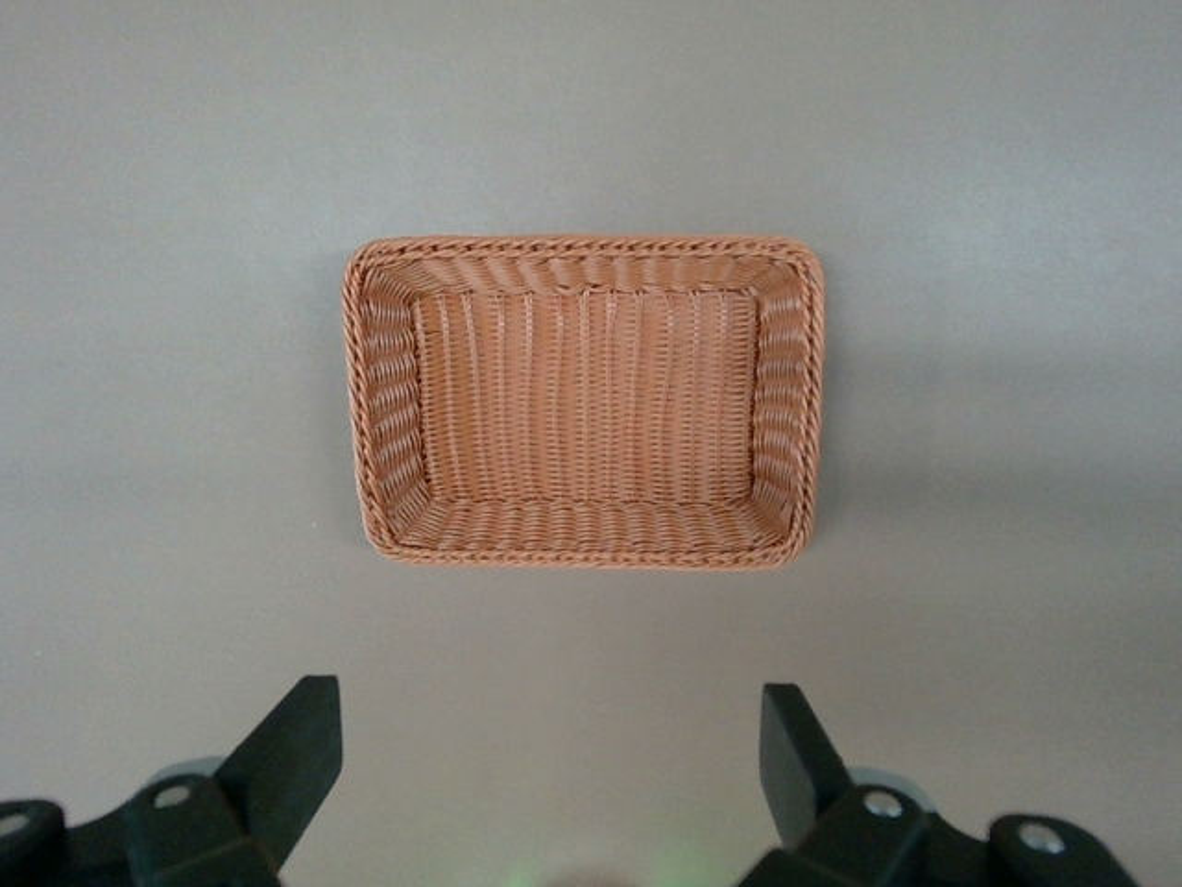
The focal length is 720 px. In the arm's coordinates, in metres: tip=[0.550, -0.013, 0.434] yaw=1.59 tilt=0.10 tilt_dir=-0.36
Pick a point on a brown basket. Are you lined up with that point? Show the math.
Brown basket: at (601, 401)
Where the gripper would land: (604, 429)
Offset right in the picture ≈ -0.003 m
Offset up in the picture ≈ 0.023 m
Picture right, in the arm's axes = (cos(yaw), sin(yaw)) = (cos(1.59), sin(1.59)) = (-0.019, 1.000)
Picture up, in the arm's axes = (-sin(yaw), cos(yaw)) = (-1.000, -0.019)
Move = offset right × picture right + offset up × picture up = -0.003 × (-0.019, 1.000) + 0.023 × (-1.000, -0.019) = (-0.023, -0.003) m
Target = tip + move = (0.550, -0.013) + (-0.023, -0.003) = (0.527, -0.016) m
Distance to move = √((-0.023)² + (-0.003)²) = 0.023 m
Lined up (within 0.02 m)? 0.023 ≥ 0.02, so no
